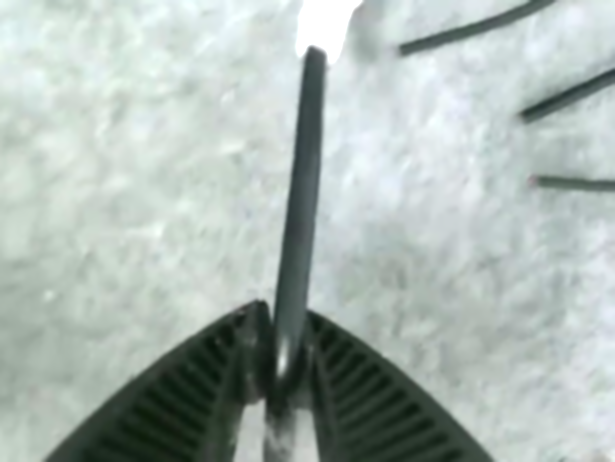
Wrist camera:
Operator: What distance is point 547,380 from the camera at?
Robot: 245 mm, roughly.
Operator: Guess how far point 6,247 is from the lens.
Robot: Roughly 186 mm.
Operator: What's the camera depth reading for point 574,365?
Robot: Its depth is about 244 mm.
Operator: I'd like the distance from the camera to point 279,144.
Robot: Depth: 189 mm.
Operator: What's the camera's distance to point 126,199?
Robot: Close to 187 mm.
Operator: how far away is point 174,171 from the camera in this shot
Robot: Close to 186 mm.
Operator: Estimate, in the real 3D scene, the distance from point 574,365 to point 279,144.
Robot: Straight line: 147 mm.
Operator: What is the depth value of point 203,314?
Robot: It's roughly 205 mm from the lens.
